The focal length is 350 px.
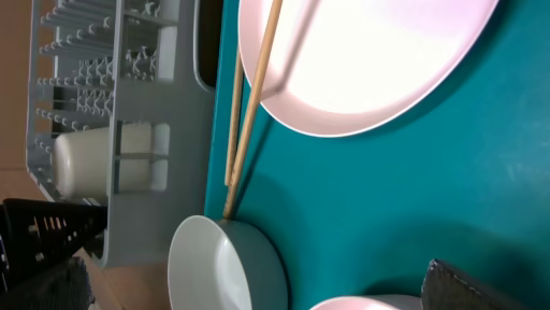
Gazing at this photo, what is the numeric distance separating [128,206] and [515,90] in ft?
0.94

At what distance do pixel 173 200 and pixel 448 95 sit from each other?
0.813 feet

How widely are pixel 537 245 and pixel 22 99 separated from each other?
865mm

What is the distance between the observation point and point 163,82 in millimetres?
302

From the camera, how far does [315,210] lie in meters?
0.25

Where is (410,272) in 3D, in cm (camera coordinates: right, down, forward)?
(7.5, 6.5, 19.7)

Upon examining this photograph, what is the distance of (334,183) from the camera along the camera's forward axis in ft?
0.77

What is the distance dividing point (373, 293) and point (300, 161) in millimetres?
98

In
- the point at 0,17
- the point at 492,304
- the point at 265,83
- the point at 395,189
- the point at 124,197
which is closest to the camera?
the point at 492,304

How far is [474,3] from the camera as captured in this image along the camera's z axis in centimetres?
16.5

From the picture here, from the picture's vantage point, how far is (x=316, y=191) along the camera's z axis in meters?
0.25

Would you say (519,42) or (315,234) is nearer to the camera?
(519,42)

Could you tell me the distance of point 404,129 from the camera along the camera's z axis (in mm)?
199

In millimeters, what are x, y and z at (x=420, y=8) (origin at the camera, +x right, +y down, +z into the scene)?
(77, -78, 188)

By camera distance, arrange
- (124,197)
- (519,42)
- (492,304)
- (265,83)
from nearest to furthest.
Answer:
(492,304)
(519,42)
(265,83)
(124,197)

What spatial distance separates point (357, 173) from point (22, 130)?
77.5 cm

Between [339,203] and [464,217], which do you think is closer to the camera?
[464,217]

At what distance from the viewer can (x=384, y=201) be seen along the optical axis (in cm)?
20.9

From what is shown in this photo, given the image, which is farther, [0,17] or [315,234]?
[0,17]

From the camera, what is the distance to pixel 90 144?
31.9cm

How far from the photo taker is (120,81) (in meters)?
0.28

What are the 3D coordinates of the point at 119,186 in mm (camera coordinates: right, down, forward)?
(-135, 28, 297)
